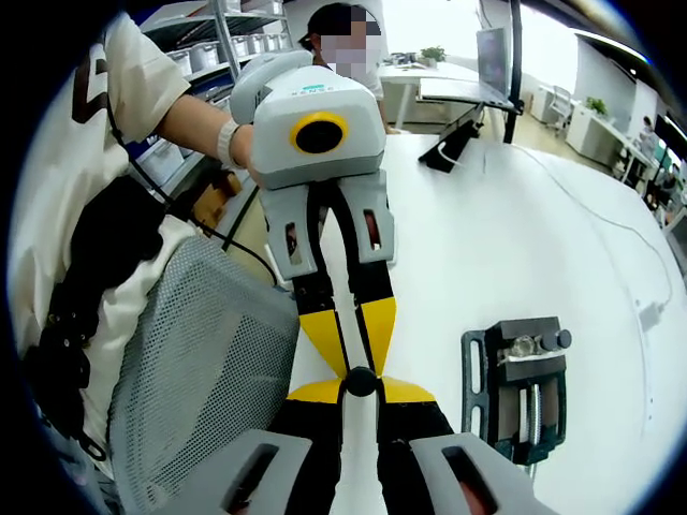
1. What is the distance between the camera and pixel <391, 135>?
about 0.509 m
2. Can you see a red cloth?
no
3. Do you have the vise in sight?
yes
